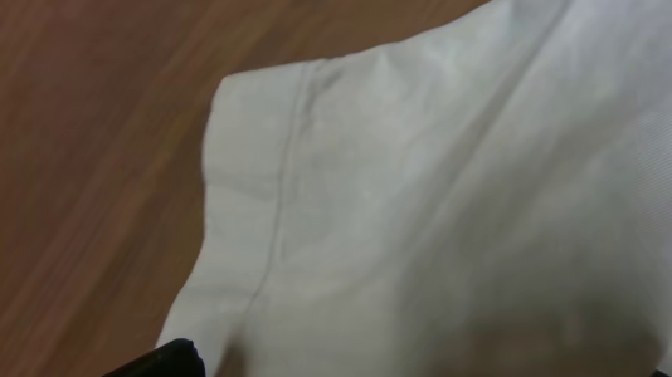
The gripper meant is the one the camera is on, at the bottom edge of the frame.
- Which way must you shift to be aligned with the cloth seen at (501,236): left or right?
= right
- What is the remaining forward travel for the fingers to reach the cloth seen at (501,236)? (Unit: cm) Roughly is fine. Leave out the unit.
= 3
